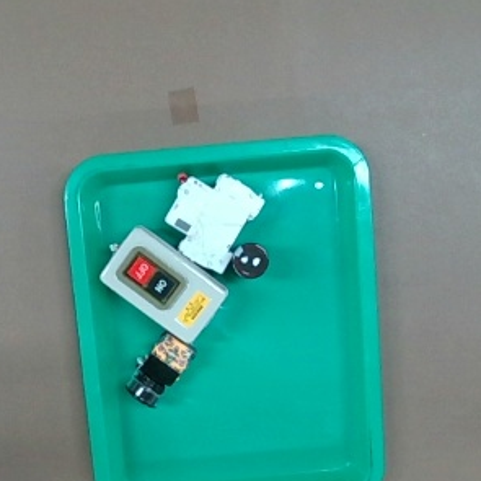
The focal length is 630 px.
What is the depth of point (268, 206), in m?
0.570
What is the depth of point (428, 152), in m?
0.564
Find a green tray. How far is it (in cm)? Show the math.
Pixel: (269, 424)
Endpoints: (80, 342), (377, 316)
Size in pixels = sqrt((377 - 80)^2 + (342 - 316)^2) = 298 px
Actual size ≈ 26.2 cm
Distance from the camera = focal length * actual size / size in pixels = 630 * 26.2 / 298 = 55.4 cm
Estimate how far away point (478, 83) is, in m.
0.556
